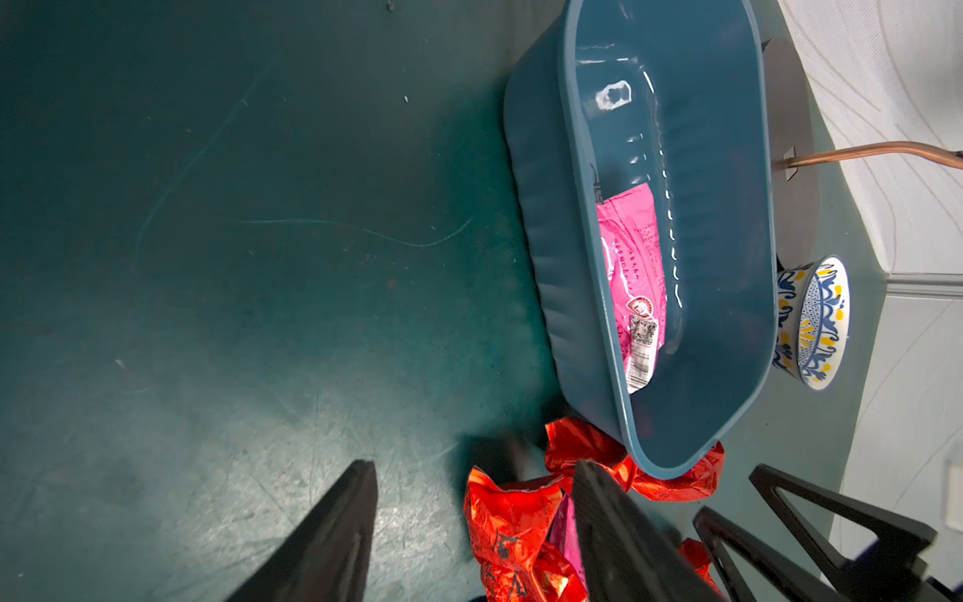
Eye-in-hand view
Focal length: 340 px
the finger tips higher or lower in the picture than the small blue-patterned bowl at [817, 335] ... lower
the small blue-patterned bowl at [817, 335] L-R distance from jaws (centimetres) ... right: 35.3
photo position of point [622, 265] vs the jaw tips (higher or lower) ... higher
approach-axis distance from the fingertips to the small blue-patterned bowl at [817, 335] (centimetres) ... 23.0
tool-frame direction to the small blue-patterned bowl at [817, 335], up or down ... down
